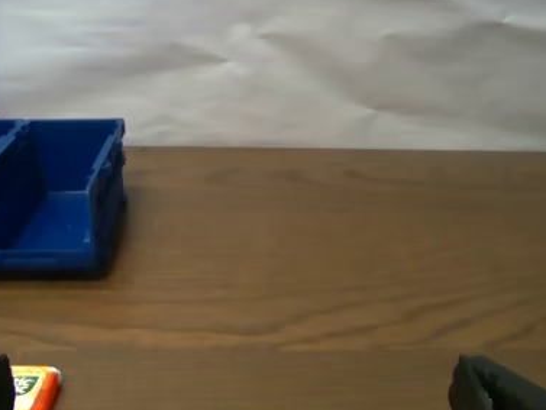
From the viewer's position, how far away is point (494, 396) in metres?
0.09

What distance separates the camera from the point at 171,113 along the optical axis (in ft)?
1.92

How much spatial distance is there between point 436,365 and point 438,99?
38.6cm

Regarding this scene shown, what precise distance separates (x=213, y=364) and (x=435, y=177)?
37.5 cm

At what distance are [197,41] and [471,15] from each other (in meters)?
0.31

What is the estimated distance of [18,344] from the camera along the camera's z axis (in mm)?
308

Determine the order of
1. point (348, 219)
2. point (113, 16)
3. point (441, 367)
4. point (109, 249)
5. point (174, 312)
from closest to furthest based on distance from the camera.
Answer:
point (441, 367), point (174, 312), point (109, 249), point (348, 219), point (113, 16)

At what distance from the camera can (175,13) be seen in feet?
1.73

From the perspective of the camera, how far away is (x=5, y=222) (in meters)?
0.39

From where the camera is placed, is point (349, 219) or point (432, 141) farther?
point (432, 141)

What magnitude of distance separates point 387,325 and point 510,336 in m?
0.09

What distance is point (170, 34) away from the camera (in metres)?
0.54

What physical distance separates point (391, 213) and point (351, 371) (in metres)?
0.22

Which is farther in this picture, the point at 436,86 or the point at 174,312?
the point at 436,86

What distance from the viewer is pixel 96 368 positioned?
0.29 meters

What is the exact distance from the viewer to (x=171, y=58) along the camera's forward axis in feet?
1.81

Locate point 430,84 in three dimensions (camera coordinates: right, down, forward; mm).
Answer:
(191, -147, 598)

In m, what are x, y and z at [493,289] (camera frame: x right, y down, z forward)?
(0.177, 0.068, 0.395)

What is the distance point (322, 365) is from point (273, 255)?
0.408ft

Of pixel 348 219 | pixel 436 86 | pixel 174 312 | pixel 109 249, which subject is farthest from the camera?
pixel 436 86

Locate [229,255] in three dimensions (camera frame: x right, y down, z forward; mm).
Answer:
(-39, 44, 411)

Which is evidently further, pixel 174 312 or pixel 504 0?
pixel 504 0

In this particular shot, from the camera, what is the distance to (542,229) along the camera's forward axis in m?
0.48
